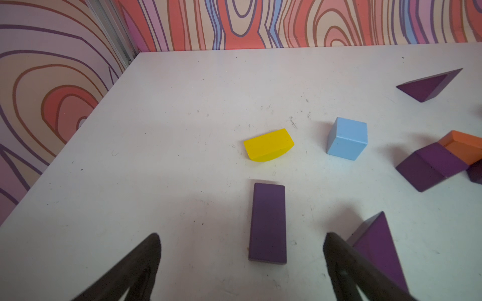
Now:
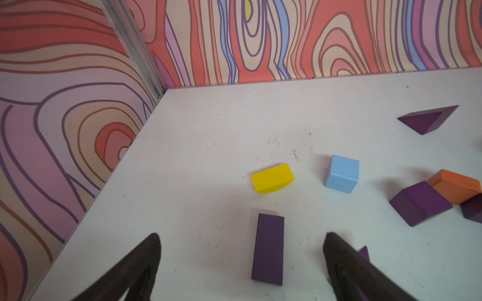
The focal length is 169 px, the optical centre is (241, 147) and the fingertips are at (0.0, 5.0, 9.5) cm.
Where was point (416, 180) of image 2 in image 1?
[421, 145]
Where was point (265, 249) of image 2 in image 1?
[265, 222]
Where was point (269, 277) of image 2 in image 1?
[269, 256]
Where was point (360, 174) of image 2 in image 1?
[368, 137]
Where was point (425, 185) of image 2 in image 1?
[438, 147]
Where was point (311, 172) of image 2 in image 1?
[311, 140]
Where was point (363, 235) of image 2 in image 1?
[372, 203]
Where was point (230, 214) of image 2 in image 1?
[219, 186]
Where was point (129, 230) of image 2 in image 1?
[88, 211]
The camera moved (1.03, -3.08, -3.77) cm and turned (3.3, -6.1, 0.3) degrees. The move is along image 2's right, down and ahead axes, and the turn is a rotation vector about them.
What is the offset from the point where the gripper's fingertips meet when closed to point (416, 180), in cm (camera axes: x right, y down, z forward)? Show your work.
Match in image 1: (421, 145)
Lens distortion: small
With the camera's turn undone = (421, 145) rotated by (-3.3, 6.1, -0.3) degrees = (465, 154)
Disparity in x = 465 - 416 = 49 px
Pixels from centre = 465 - 241 = 224 px
Depth = (focal length · move right - pixels from centre · move ahead) / disparity = (169 · 1.03 - 224 · (-3.77)) / 49 = (174.07 - (-844.48)) / 49 = 1018.55 / 49 = 20.8 cm
Right of the camera ≈ 21.7 cm
Down from the camera ≈ 3.8 cm
Offset = (right, down, depth) - fingertips = (21.7, 3.8, 20.8) - (0.0, 5.0, 9.5) = (21.7, -1.2, 11.3) cm
Between the fingers? no
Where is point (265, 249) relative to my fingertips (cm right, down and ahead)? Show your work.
Match in image 1: (265, 222)
Lens distortion: small
With the camera's turn undone = (265, 222) rotated by (-3.3, 6.1, -0.3) degrees = (285, 236)
Disparity in x = 285 - 265 = 20 px
Pixels from centre = 285 - 241 = 44 px
Depth = (focal length · move right - pixels from centre · move ahead) / disparity = (169 · 1.03 - 44 · (-3.77)) / 20 = (174.07 - (-165.88)) / 20 = 339.95 / 20 = 17.0 cm
Right of the camera ≈ 2.4 cm
Down from the camera ≈ 9.6 cm
Offset = (right, down, depth) - fingertips = (2.4, 9.6, 17.0) - (0.0, 5.0, 9.5) = (2.4, 4.6, 7.5) cm
Between the fingers? no
